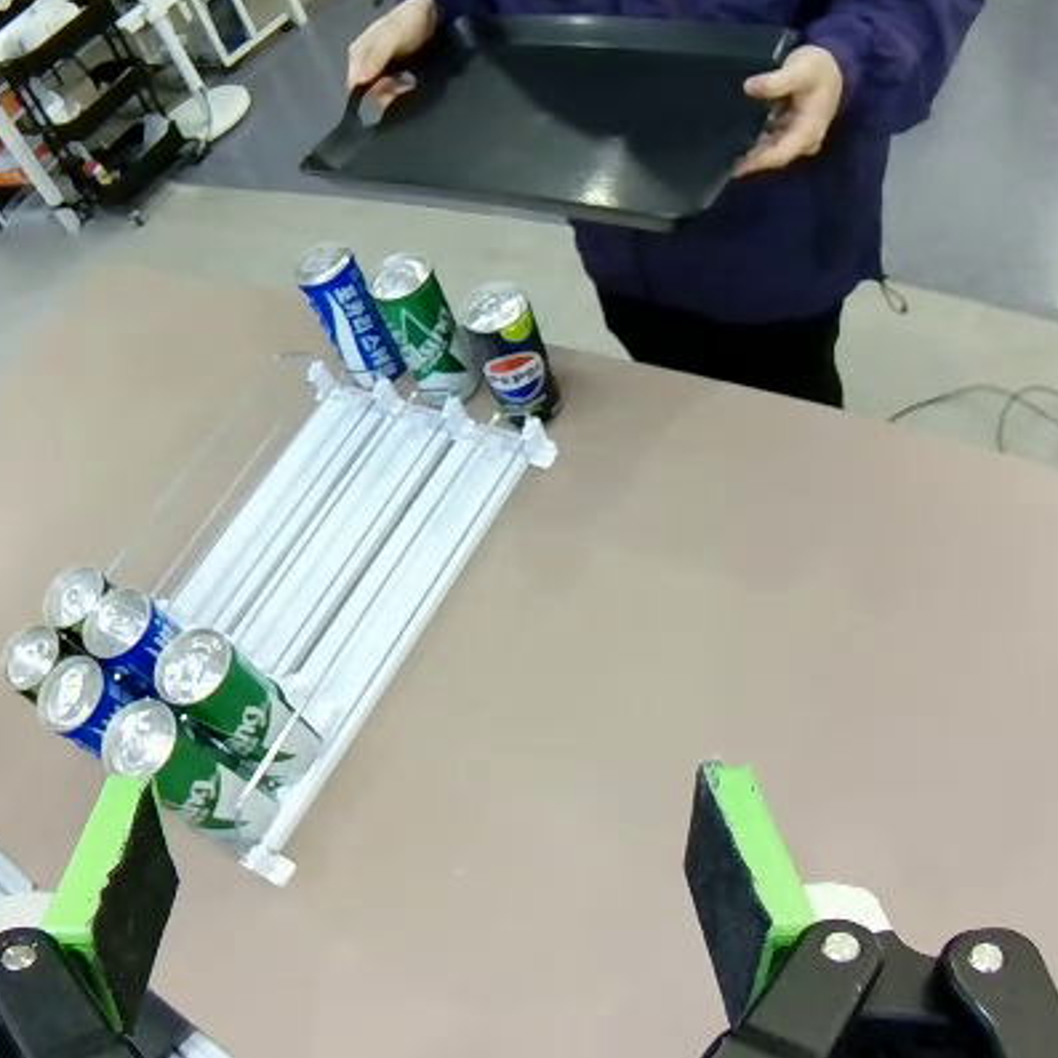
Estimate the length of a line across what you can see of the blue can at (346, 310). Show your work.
Real size ≈ 12.5 cm
Edge pixels: (315, 248), (379, 376)
Size in pixels = √((379 − 315)² + (376 − 248)²) = 143 px
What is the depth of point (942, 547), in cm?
58.7
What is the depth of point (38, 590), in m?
0.847
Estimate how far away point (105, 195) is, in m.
2.844
